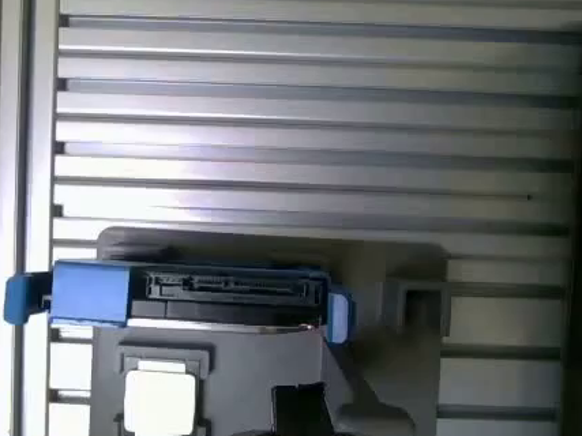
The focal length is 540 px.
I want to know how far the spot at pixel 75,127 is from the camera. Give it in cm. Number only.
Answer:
34.4
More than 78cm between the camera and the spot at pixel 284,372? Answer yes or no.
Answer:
No
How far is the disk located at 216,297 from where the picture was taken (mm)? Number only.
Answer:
186
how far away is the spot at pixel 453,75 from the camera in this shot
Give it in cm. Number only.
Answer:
35.5
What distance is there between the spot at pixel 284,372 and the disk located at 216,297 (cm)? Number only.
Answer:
16.2
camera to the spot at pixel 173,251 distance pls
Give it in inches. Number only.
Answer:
13.3
